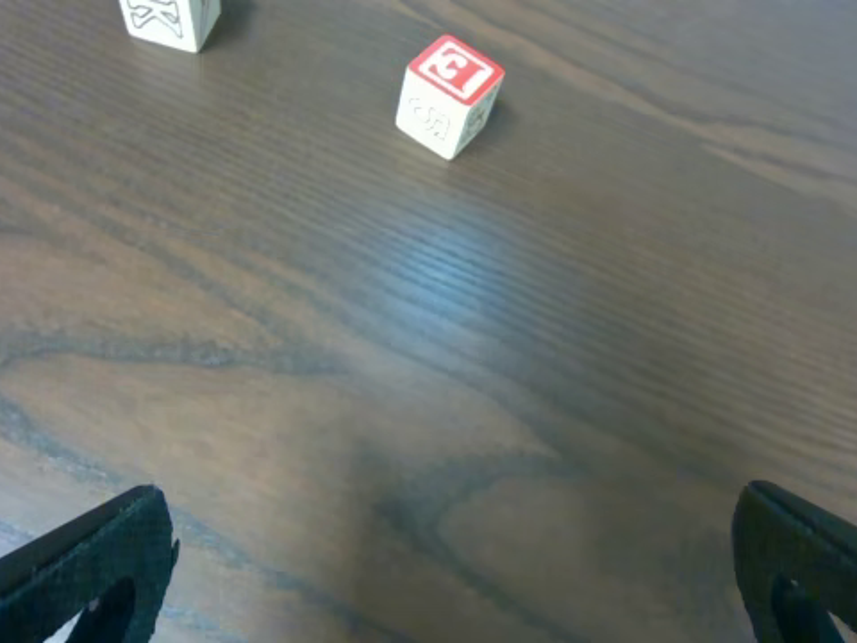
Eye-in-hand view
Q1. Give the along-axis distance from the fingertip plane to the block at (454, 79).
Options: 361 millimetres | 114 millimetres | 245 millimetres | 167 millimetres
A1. 167 millimetres

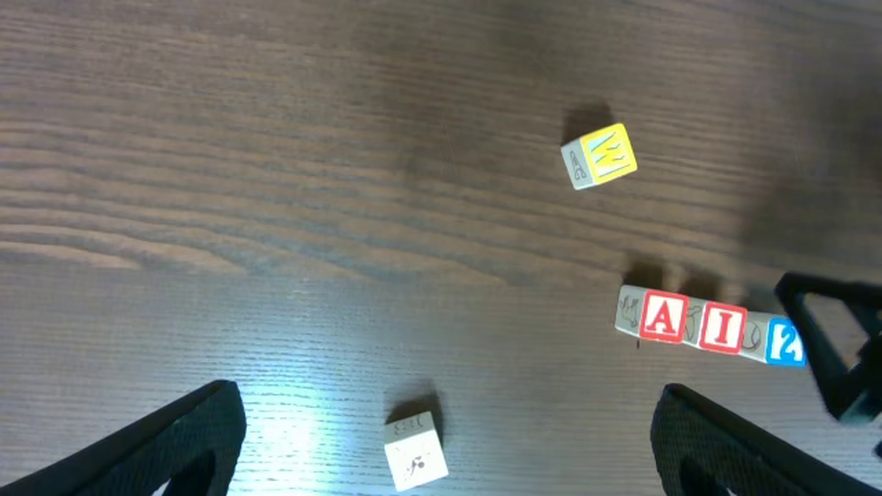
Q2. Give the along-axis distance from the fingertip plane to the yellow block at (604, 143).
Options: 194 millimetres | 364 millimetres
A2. 194 millimetres

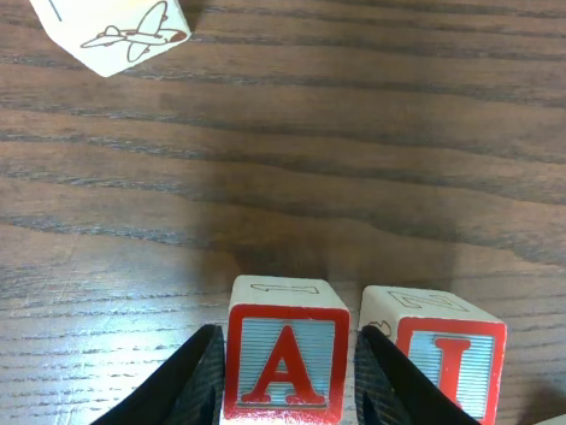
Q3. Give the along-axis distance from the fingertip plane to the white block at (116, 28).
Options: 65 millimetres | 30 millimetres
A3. 30 millimetres

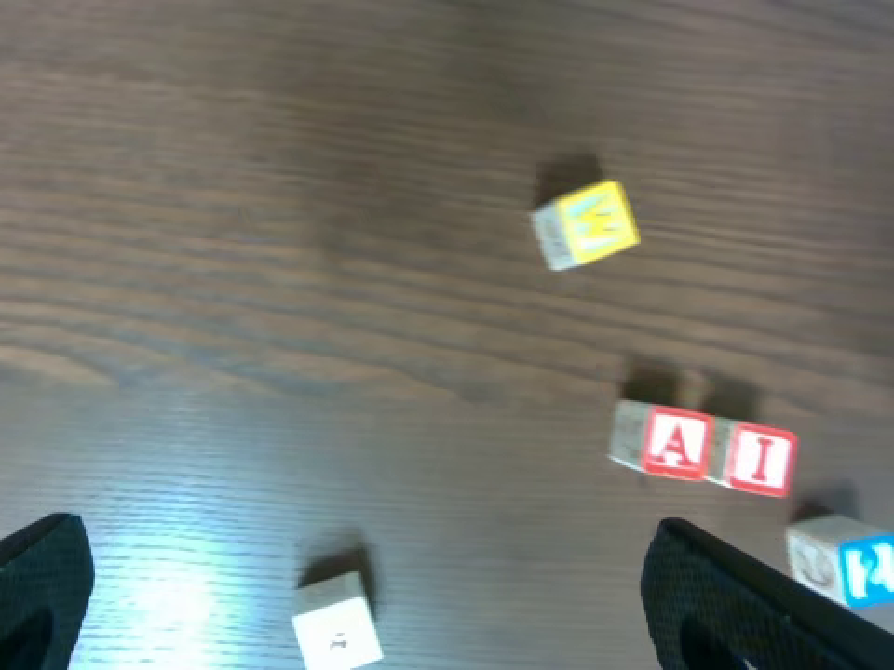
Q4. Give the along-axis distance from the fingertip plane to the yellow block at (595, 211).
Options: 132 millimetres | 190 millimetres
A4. 190 millimetres

